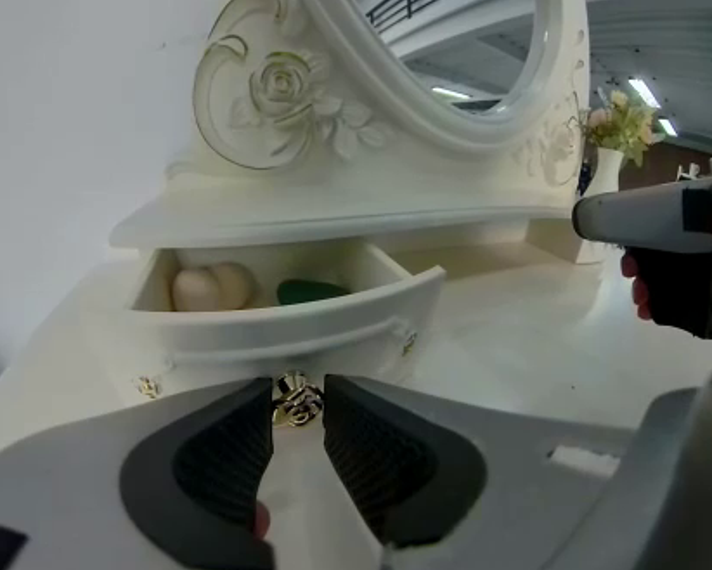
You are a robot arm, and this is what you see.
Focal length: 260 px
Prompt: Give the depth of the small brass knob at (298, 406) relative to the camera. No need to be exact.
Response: 11 centimeters

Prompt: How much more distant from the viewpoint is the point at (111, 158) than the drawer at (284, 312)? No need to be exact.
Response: 8 centimeters

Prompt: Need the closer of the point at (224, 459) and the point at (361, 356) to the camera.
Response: The point at (224, 459)

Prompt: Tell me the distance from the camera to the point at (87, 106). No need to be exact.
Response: 14 centimeters

